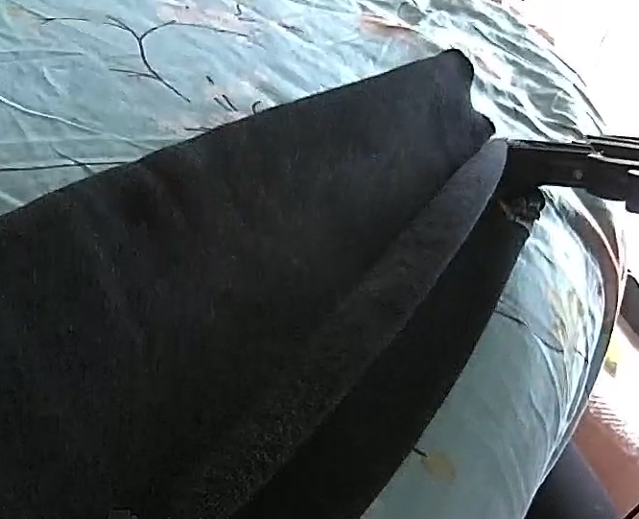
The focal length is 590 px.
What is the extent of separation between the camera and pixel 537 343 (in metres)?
0.242

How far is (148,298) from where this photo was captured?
0.159m

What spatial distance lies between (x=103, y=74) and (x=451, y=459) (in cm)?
21.7

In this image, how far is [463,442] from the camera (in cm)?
19.1

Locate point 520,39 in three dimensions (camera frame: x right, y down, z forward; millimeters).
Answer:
(206, -218, 532)

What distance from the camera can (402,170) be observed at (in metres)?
0.232

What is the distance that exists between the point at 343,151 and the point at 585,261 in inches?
6.94

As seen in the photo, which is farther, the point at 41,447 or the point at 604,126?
the point at 604,126

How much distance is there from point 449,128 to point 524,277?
0.243 feet

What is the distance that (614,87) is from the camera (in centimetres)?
193.0

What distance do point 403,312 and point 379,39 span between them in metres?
0.263

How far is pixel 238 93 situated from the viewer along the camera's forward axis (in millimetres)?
272

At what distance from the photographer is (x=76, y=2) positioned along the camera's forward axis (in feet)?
0.963

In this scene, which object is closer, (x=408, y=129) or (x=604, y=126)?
(x=408, y=129)

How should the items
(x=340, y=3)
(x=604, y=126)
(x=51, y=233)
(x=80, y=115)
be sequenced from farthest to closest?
(x=604, y=126) > (x=340, y=3) > (x=80, y=115) > (x=51, y=233)

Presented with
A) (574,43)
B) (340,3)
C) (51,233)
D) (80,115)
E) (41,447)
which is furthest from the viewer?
(574,43)

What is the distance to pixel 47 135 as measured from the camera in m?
0.213

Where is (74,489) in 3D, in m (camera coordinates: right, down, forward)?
(-0.057, 0.054, 0.123)

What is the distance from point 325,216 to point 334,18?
0.250 metres

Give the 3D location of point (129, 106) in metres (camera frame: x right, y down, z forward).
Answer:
(-0.077, -0.068, 0.240)

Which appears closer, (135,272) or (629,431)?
(135,272)

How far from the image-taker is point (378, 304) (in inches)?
7.17

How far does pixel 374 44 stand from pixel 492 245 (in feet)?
0.602
